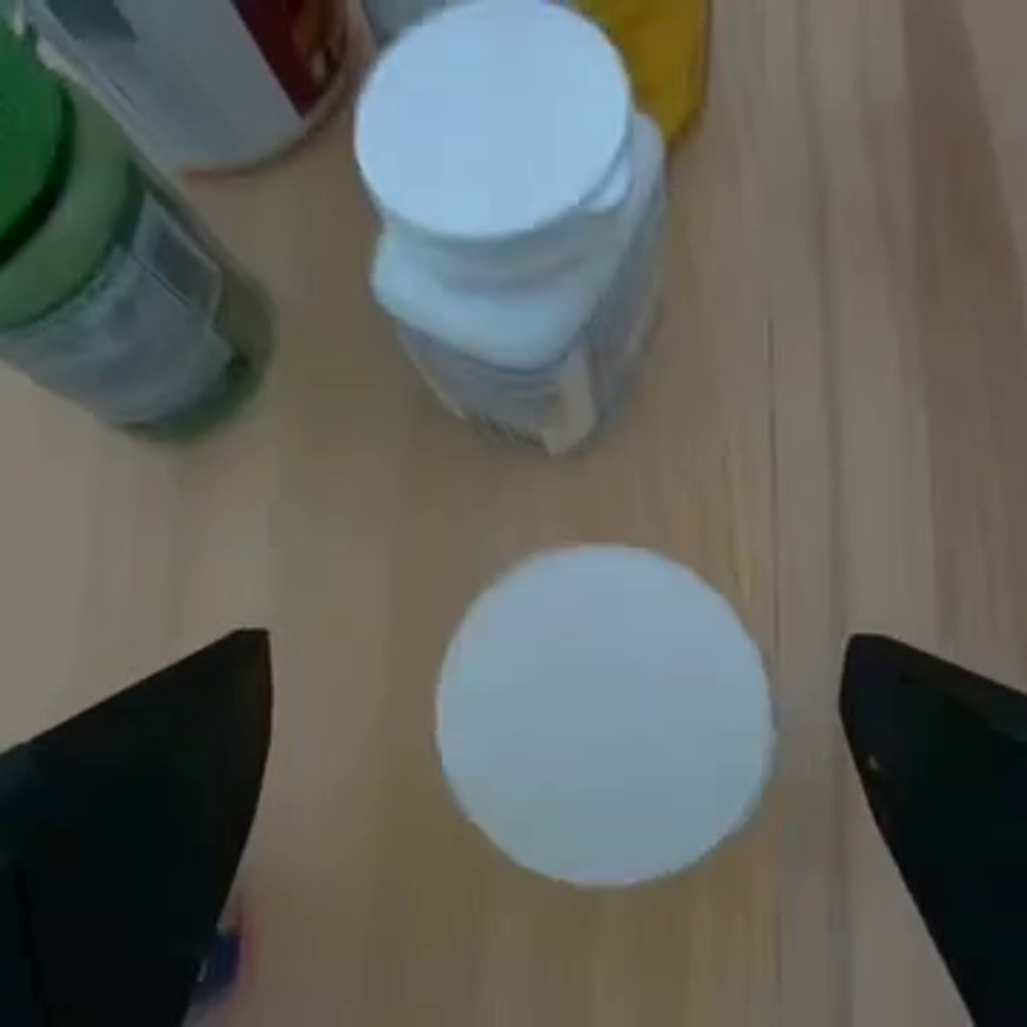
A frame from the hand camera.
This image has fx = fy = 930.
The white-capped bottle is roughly 4.4cm across.
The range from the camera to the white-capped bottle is 12.2cm.
